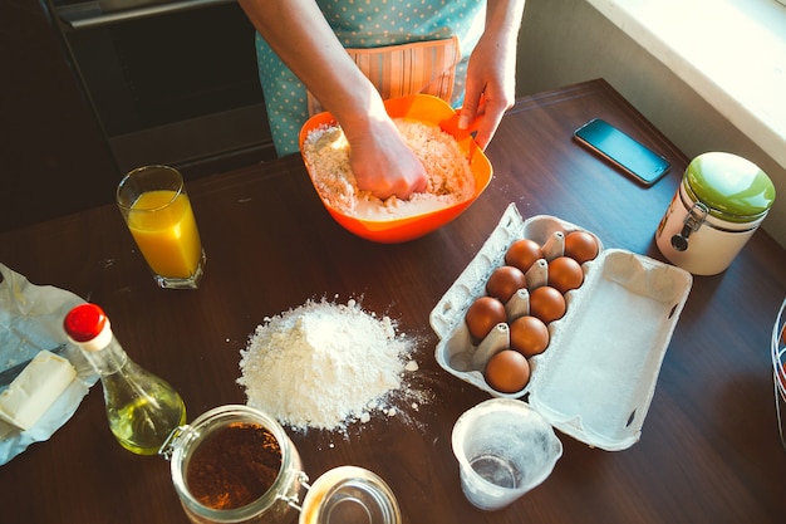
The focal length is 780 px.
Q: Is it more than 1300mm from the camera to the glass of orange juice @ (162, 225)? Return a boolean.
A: False
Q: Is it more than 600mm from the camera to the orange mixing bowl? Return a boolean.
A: True
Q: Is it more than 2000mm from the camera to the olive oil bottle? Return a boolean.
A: False
